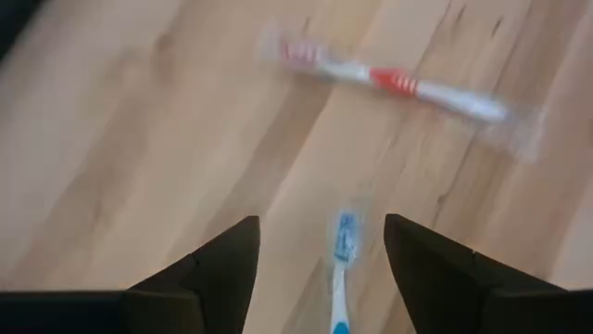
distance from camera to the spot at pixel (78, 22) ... 0.231 meters
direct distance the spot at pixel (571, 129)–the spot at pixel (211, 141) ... 0.252 meters
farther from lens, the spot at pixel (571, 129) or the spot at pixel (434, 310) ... the spot at pixel (571, 129)
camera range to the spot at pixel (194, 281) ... 0.060 meters
